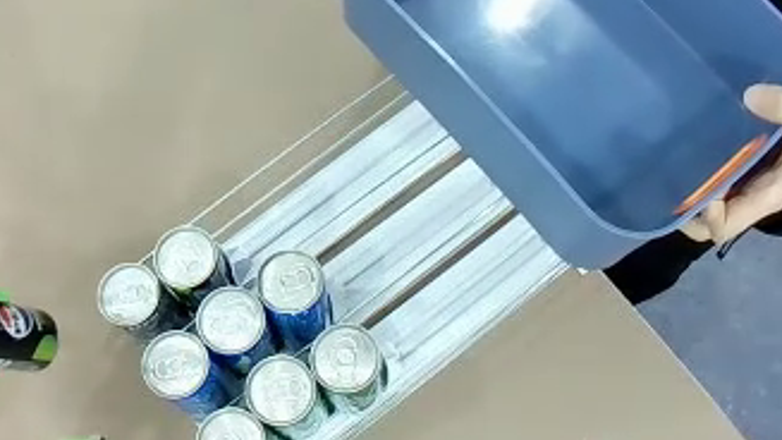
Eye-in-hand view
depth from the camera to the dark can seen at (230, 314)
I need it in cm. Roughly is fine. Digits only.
64
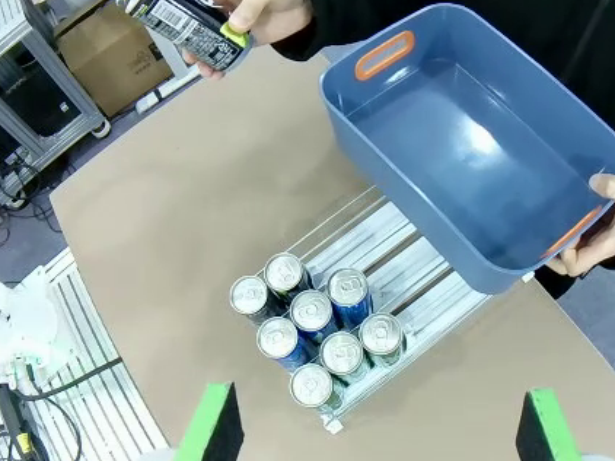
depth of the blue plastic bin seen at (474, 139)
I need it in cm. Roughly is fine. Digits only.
57
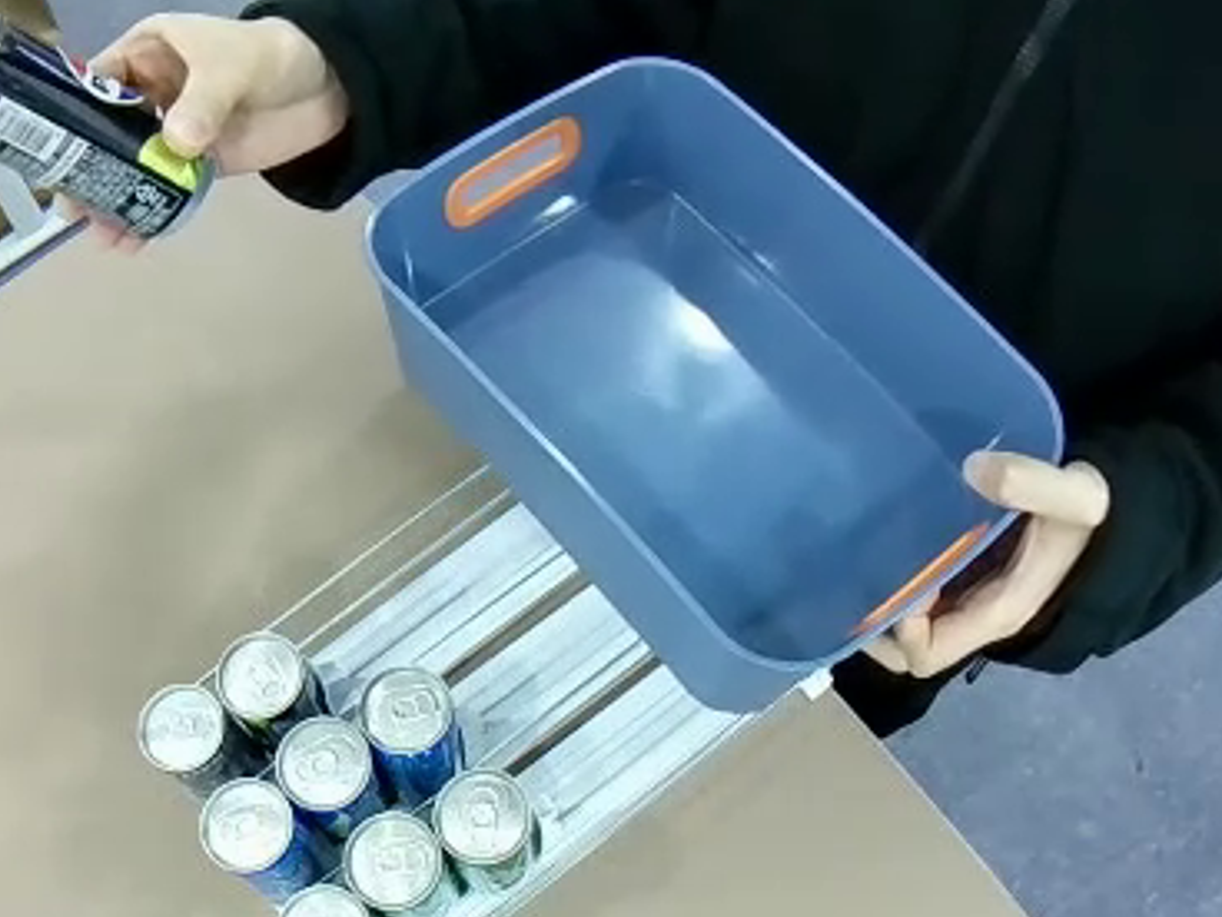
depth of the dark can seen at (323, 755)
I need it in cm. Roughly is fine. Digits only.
64
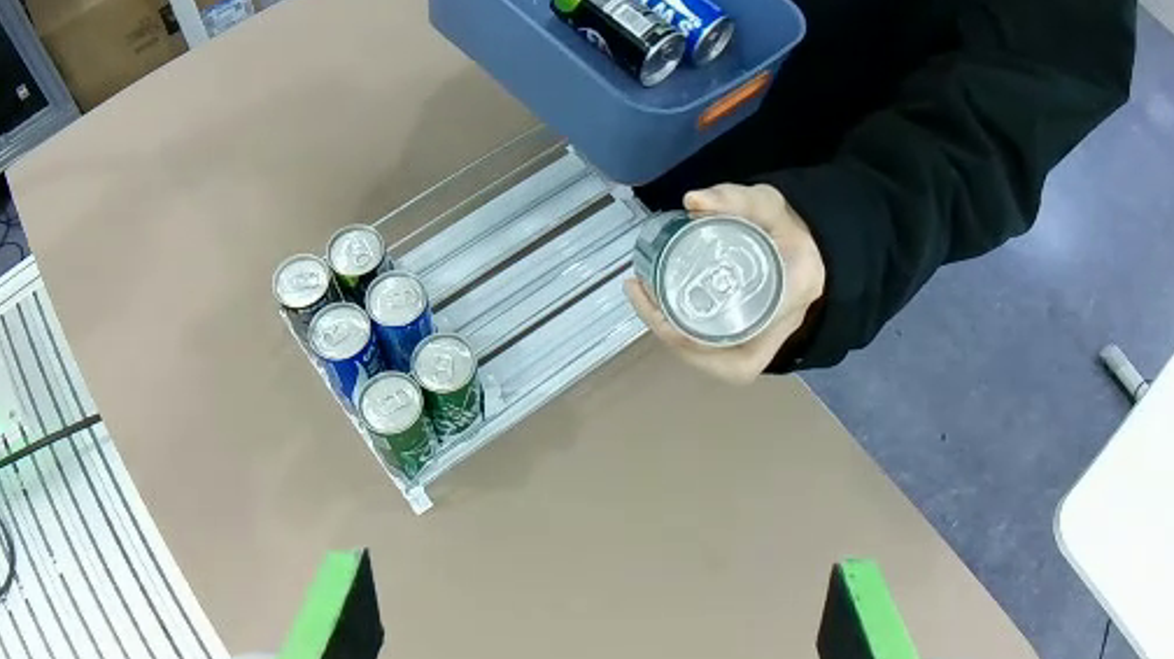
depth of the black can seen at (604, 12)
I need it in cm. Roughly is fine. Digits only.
63
